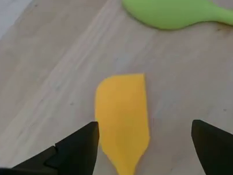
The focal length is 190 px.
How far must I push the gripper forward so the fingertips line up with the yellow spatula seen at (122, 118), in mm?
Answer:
25 millimetres
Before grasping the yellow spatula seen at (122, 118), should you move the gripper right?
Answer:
no
